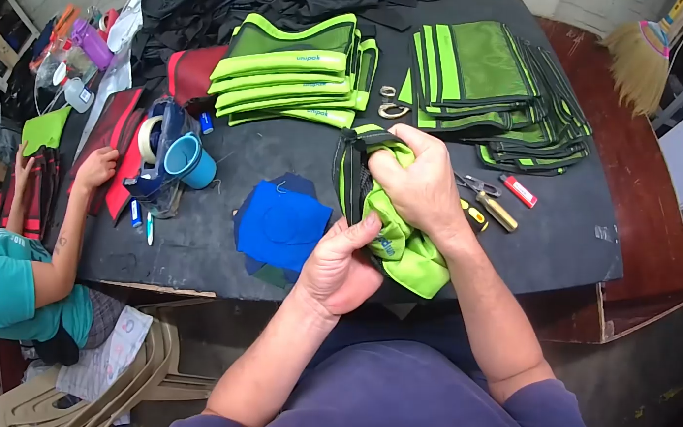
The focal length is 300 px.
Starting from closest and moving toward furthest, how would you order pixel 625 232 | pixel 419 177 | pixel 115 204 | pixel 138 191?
1. pixel 419 177
2. pixel 138 191
3. pixel 115 204
4. pixel 625 232

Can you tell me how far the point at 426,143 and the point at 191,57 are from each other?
0.667 m

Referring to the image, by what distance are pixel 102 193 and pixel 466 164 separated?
2.617 feet

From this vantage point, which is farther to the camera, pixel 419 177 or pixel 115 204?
pixel 115 204

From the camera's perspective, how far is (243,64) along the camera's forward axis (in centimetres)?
47.9

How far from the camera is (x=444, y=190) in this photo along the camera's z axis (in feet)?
0.906

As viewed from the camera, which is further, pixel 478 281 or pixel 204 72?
pixel 204 72

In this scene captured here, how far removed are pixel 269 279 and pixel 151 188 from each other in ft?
0.867

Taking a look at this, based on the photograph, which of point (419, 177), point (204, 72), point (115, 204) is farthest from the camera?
point (204, 72)

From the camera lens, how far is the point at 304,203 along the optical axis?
48.7 cm

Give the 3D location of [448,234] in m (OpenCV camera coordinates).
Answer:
(0.106, 0.021, 0.286)

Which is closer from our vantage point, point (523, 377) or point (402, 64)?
point (523, 377)

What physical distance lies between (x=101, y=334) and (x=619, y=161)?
2.014 m

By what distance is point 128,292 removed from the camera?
0.669m

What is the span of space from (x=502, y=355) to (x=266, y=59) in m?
0.586

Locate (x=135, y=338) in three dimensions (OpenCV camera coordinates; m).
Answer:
(-0.560, 0.329, 0.620)

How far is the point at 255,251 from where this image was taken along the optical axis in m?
0.473

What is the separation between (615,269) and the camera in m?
0.401

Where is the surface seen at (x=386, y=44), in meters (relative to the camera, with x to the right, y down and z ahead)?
(0.099, -0.387, 0.603)

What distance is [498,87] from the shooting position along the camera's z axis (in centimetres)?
45.6

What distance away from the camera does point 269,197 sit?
503 mm

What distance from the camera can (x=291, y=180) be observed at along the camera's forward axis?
51.5cm

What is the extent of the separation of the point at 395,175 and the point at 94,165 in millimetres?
645
